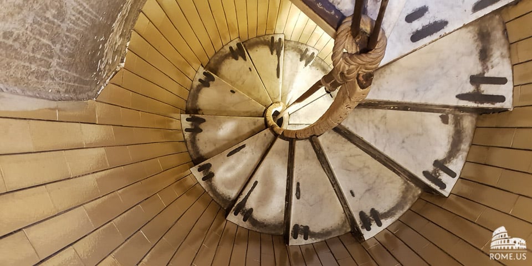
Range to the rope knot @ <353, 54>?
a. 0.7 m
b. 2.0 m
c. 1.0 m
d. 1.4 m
c.

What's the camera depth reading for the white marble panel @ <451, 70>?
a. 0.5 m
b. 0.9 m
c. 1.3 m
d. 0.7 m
c.

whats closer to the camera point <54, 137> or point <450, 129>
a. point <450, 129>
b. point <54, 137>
b.

